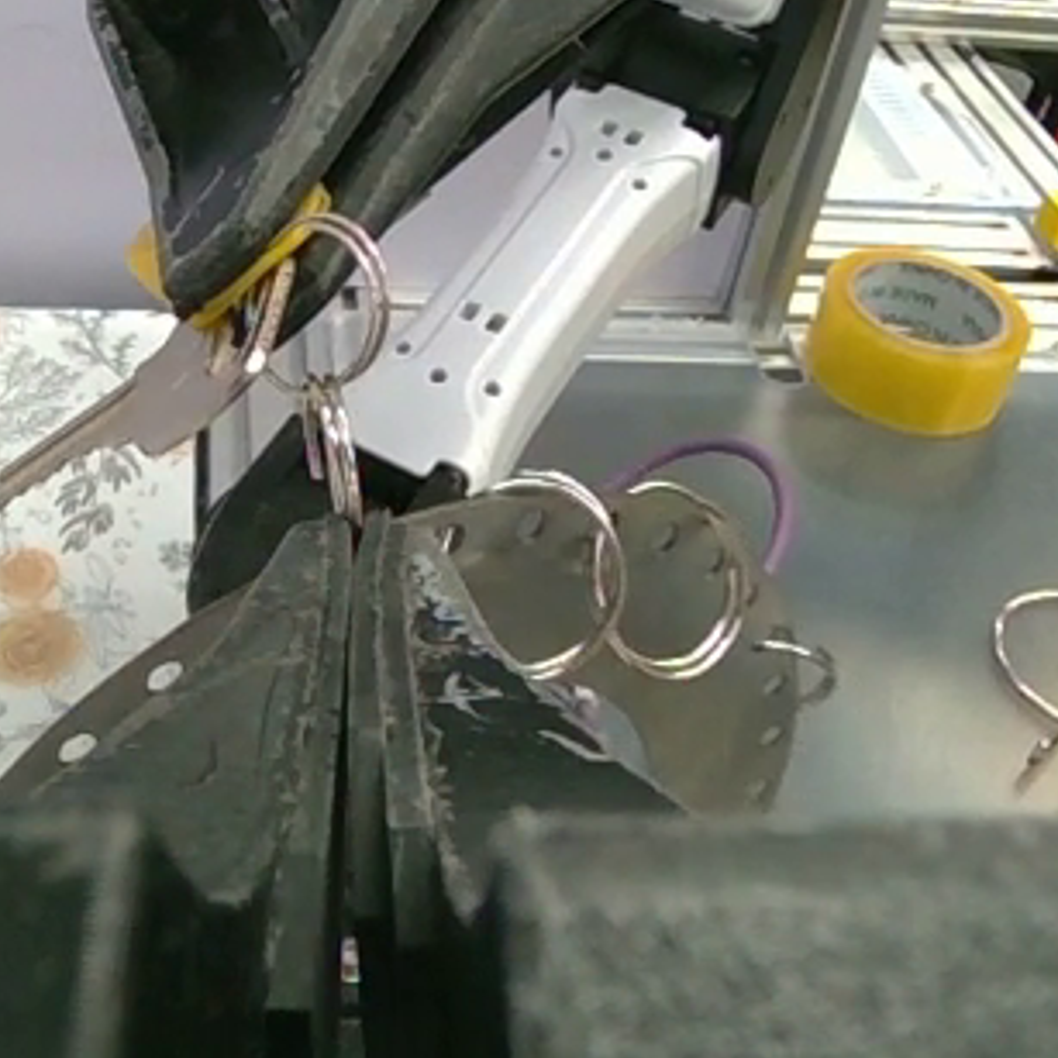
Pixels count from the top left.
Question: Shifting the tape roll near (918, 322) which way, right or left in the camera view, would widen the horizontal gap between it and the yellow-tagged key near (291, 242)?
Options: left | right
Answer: right

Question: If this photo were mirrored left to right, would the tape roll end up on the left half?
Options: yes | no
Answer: yes

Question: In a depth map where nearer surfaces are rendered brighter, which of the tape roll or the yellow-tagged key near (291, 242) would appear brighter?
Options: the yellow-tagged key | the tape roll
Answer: the yellow-tagged key

